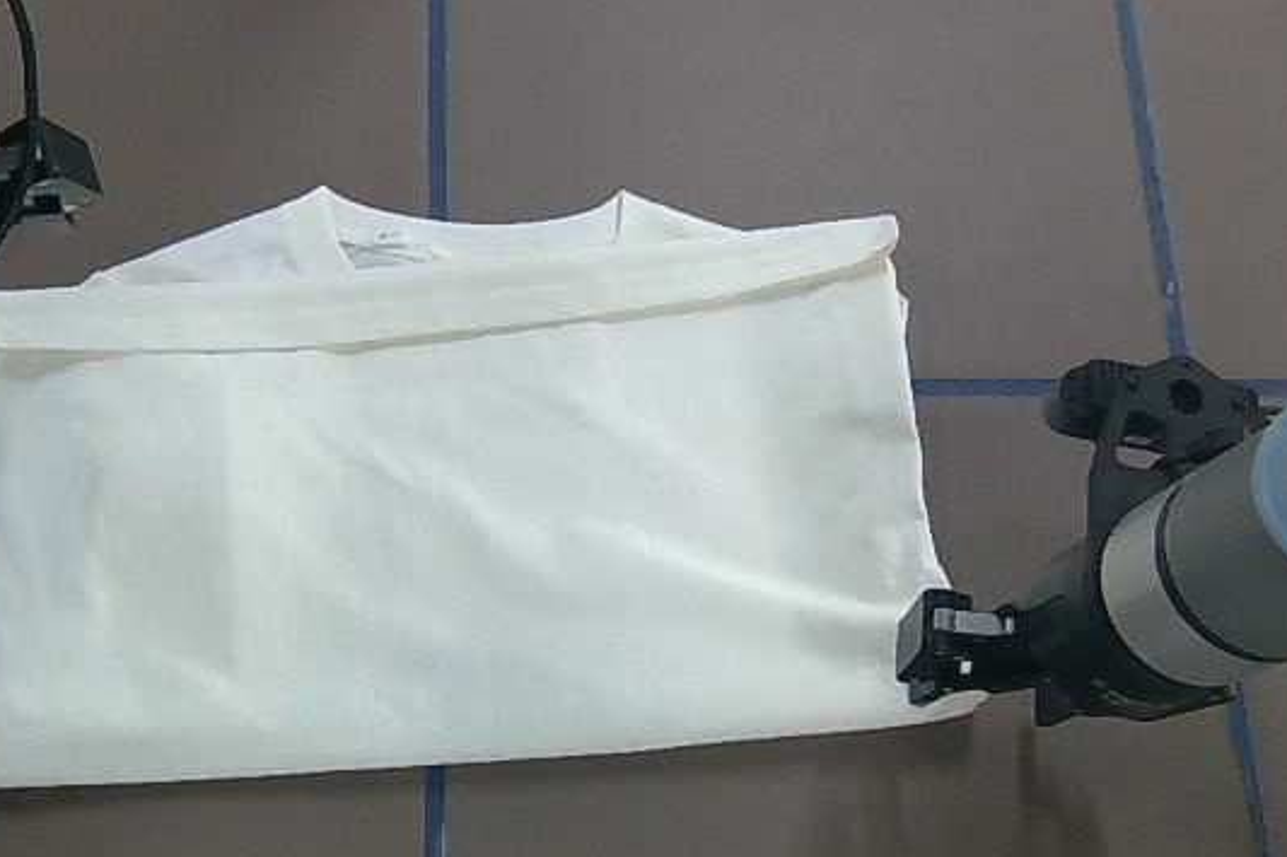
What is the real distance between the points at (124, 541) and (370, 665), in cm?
14.0
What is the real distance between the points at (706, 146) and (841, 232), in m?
0.099
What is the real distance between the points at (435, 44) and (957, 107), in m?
0.303
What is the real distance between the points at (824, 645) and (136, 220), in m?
0.440
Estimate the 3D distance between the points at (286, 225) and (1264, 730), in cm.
56.9
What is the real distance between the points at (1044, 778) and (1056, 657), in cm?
17.2
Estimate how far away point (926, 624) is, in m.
0.717
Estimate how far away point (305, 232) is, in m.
0.924
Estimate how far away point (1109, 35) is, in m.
0.983
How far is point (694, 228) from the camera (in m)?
0.924
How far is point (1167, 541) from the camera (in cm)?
59.1
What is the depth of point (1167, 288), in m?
0.928
